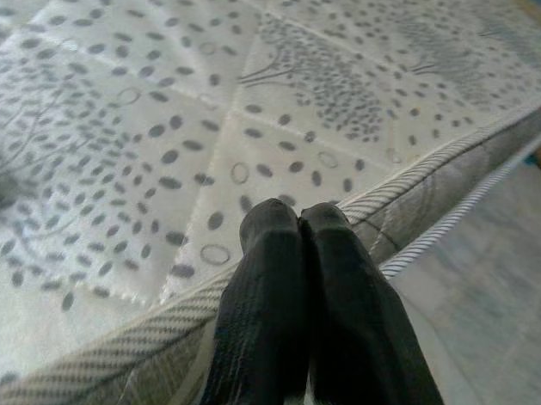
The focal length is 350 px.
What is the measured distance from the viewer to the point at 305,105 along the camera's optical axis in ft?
0.658

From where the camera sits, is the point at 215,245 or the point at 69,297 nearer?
the point at 69,297

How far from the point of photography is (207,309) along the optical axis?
0.125 metres

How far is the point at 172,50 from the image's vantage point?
18.2 cm

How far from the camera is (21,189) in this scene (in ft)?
0.399

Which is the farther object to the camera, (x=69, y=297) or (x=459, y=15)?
(x=459, y=15)

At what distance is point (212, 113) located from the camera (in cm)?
17.1

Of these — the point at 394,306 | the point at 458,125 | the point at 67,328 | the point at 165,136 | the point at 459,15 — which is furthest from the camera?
the point at 459,15

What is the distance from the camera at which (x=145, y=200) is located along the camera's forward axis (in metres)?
0.137

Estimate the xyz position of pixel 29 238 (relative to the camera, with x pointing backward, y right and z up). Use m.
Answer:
(-0.115, -0.080, -0.012)

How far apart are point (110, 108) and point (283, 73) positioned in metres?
0.102

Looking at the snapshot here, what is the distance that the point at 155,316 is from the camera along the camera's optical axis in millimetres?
117

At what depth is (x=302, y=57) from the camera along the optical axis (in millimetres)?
223

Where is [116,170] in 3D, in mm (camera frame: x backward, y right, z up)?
(-138, -61, 13)

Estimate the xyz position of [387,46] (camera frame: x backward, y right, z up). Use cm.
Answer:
(-27.4, 9.2, 12.3)

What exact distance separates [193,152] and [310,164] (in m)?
0.060

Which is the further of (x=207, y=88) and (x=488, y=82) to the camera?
(x=488, y=82)

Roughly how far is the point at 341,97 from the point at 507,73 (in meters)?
0.236

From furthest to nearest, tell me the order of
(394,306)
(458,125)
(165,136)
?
(458,125) → (165,136) → (394,306)

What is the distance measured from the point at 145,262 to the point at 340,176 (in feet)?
0.345

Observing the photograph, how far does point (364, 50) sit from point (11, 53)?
8.50 inches

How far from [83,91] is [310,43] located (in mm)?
150

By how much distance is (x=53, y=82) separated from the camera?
0.482ft
